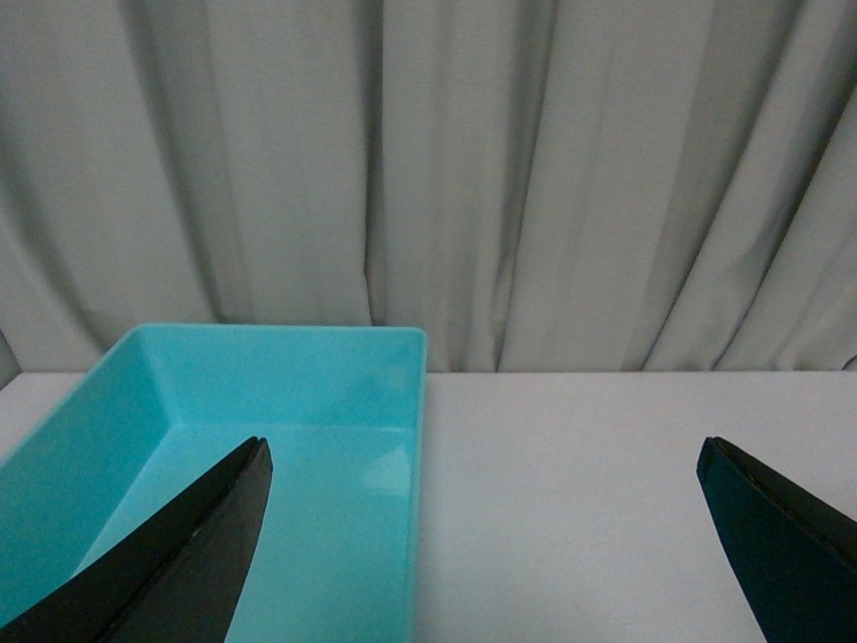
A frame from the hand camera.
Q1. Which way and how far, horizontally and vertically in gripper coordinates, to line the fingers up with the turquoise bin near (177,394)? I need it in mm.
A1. 229 mm to the left / 214 mm down.

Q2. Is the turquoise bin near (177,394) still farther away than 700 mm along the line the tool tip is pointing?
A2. No.

